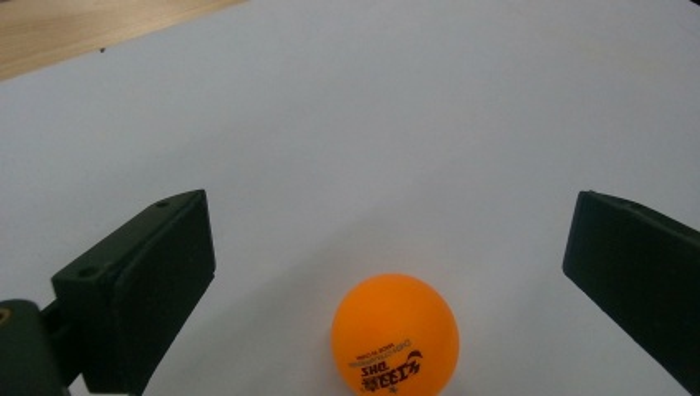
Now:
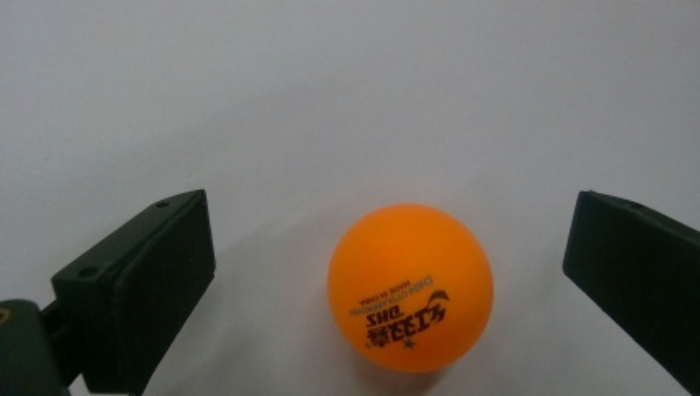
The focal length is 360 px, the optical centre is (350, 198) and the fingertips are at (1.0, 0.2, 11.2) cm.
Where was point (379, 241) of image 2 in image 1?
[371, 309]
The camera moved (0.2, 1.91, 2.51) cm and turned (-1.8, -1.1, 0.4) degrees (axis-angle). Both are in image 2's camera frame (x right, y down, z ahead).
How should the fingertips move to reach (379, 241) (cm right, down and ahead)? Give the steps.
Same point in image 1: (371, 309)
Lens distortion: small
With the camera's turn undone = (371, 309) rotated by (1.8, 1.1, -0.4) degrees = (378, 297)
Parallax in y = 297 - 241 = 56 px
Pixels from centre = 297 - 198 = 99 px
Depth = (focal length × move down - pixels from centre × move ahead) / parallax = (360 × 1.91 - 99 × 2.51) / 56 = (687.6 - 248.49) / 56 = 439.11 / 56 = 7.8 cm
Right of the camera = (x - centre x) × depth / focal length = (379 - 350) × 7.8 / 360 = 0.6 cm
Down from the camera = (y - centre y) × depth / focal length = (241 - 198) × 7.8 / 360 = 0.9 cm
From the fingertips = (right, down, depth) - fingertips = (0.6, 0.9, 7.8) - (1.0, 0.2, 11.2) = (-0.4, 0.7, -3.4) cm
Would the fingertips close on that exact spot? maybe
